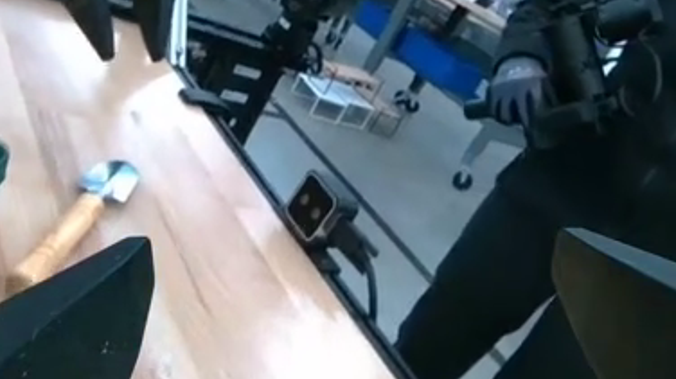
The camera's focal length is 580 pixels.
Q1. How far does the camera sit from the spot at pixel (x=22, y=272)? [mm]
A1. 280 millimetres

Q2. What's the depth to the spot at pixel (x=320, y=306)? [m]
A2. 0.41 metres

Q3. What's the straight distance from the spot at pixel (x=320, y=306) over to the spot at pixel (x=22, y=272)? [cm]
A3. 20 centimetres

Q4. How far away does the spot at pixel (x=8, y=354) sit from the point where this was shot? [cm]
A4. 6 centimetres

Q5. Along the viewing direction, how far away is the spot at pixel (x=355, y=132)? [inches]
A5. 142 inches

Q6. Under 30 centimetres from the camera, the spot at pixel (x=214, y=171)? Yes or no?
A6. no

